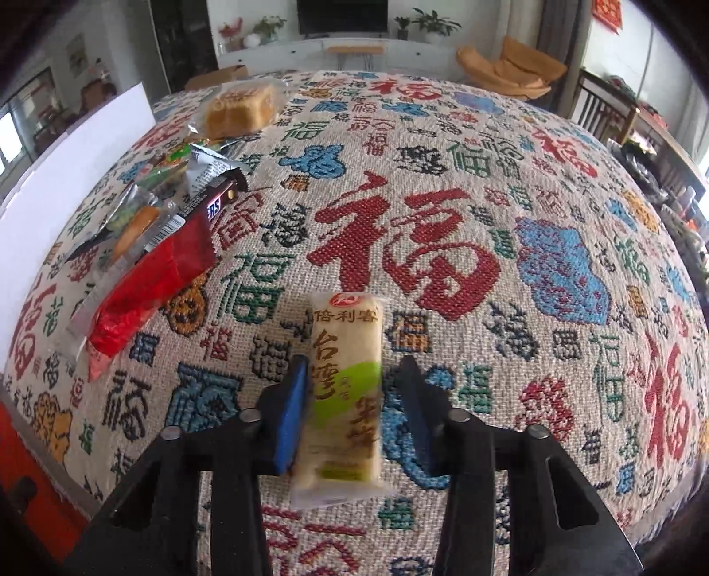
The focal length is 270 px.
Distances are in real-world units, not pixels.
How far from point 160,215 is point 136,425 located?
14.2 centimetres

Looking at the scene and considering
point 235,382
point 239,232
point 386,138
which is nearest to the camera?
point 235,382

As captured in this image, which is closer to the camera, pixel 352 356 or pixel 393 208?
pixel 352 356

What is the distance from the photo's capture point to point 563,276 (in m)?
0.150

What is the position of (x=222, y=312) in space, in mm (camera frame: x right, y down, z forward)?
(-70, 10, 137)

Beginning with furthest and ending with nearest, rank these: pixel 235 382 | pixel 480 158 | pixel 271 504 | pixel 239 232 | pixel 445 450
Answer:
pixel 480 158 > pixel 239 232 > pixel 235 382 > pixel 271 504 > pixel 445 450

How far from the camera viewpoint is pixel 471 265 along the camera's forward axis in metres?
0.154

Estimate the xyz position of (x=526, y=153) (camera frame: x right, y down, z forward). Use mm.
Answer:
(207, -165, 241)

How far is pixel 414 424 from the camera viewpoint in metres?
0.085

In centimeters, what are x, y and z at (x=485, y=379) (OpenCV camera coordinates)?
(6.6, 4.2, 11.9)

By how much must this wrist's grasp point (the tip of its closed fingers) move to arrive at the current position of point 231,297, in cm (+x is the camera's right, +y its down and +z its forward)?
(-6.8, -3.4, 1.3)

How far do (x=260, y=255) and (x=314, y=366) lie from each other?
0.083 m

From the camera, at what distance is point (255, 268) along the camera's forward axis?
15.3cm

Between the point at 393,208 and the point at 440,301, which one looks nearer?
the point at 440,301

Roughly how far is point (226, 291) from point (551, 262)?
0.216 meters

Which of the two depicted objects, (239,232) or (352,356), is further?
(239,232)

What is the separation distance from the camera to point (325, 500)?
0.275 ft

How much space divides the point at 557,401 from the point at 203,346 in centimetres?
19.3

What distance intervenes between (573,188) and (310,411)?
1.054 ft

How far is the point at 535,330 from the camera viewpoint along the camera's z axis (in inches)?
5.14

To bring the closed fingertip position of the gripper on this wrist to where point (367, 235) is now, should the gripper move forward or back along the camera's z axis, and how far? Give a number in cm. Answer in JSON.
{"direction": "forward", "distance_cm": 3.9}

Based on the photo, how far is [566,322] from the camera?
13.2 cm

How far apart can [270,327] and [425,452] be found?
3.77 inches

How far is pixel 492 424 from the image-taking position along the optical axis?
107 mm

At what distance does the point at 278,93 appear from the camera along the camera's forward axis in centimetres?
24.3

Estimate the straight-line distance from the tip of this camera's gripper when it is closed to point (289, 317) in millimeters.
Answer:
41

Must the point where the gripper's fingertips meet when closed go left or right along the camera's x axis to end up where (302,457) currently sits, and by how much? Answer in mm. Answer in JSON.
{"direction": "left", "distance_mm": 19}
